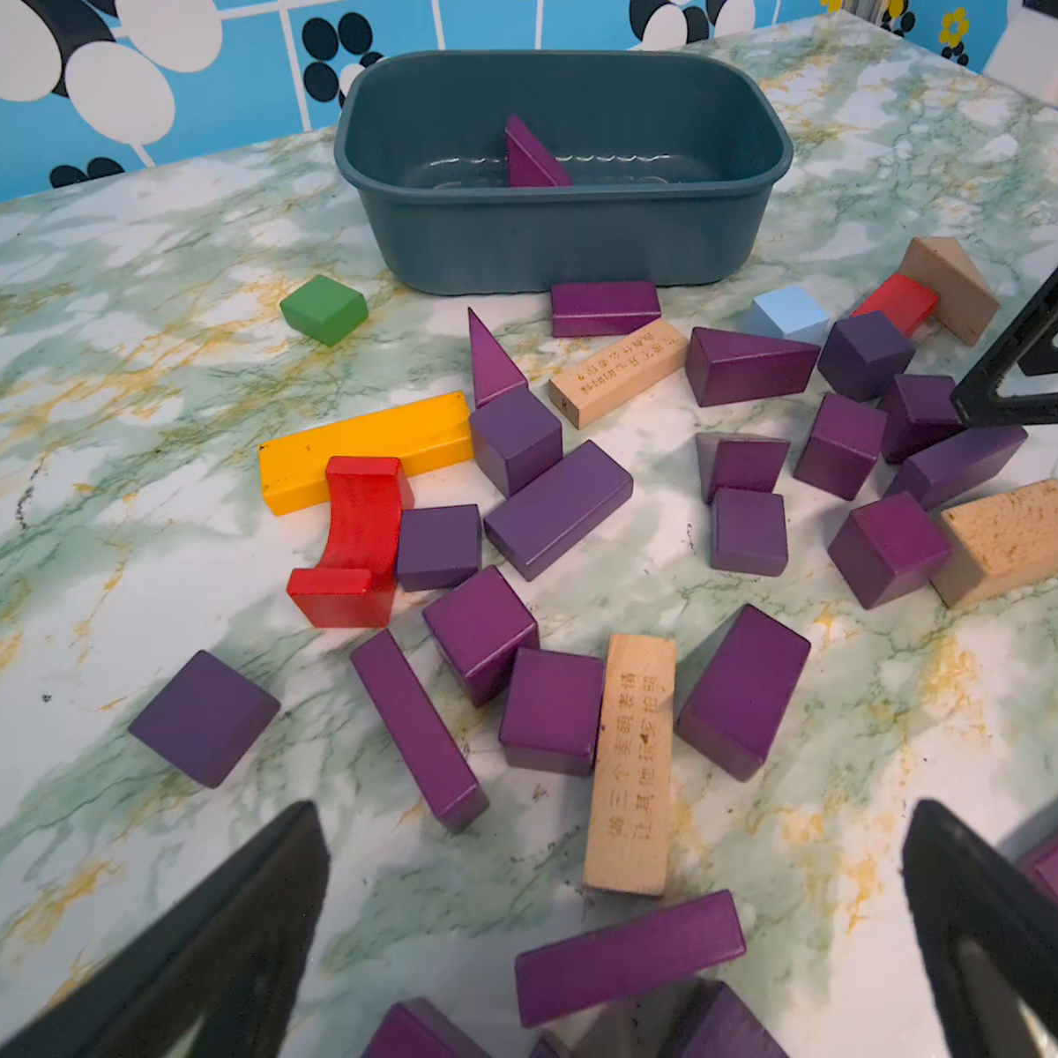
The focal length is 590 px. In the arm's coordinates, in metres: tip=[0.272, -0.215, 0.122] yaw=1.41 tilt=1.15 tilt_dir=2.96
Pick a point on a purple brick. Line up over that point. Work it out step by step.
Purple brick: at (629, 954)
Going straight down, the gripper lands at: (584, 914)
Offset right in the image ≈ 0.011 m
Offset up in the image ≈ -0.010 m
Image right, in the arm's axes = (cos(yaw), sin(yaw)) = (cos(1.41), sin(1.41)) = (0.160, 0.987)
Image up, in the arm's axes = (-sin(yaw), cos(yaw)) = (-0.987, 0.160)
Move = offset right × image right + offset up × image up = 0.011 × (0.160, 0.987) + (-0.010) × (-0.987, 0.160) = (0.012, 0.009) m
Target = tip + move = (0.272, -0.215) + (0.012, 0.009) = (0.284, -0.206) m
Distance to move = √(0.012² + 0.009²) = 0.015 m
Lined up already (within 0.02 m)? 0.015 < 0.02, so yes
